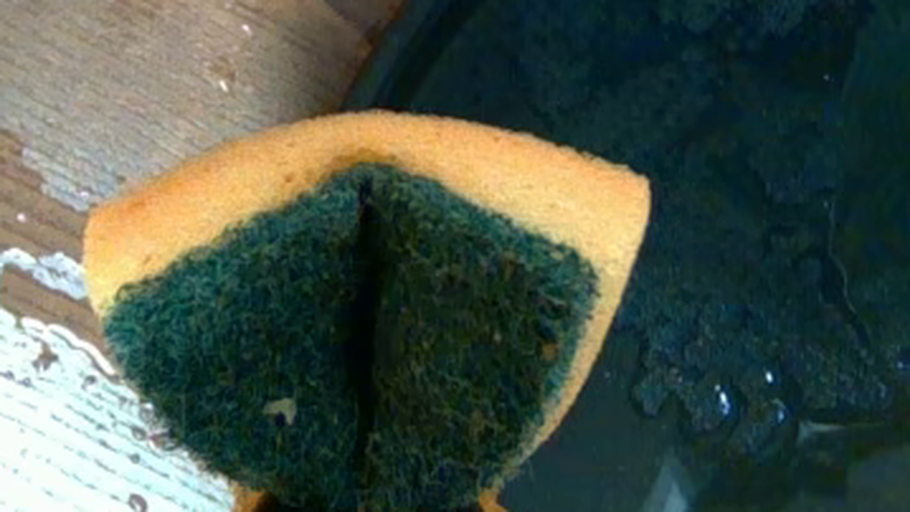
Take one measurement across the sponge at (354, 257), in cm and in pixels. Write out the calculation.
True size ≈ 3.8 cm
Edge pixels: (272, 493), (405, 115)
Apparent size = √((405 - 272)² + (493 - 115)²) = 401 px
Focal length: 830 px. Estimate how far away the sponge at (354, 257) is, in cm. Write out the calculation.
Distance from the camera = focal length × true size / apparent size = 830 × 3.8 / 401 = 7.9 cm
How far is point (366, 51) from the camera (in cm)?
21.4
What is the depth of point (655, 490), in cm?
23.0
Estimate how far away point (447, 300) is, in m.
0.07
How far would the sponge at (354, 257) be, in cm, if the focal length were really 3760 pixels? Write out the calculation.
Distance from the camera = focal length × true size / apparent size = 3760 × 3.8 / 401 = 35.6 cm
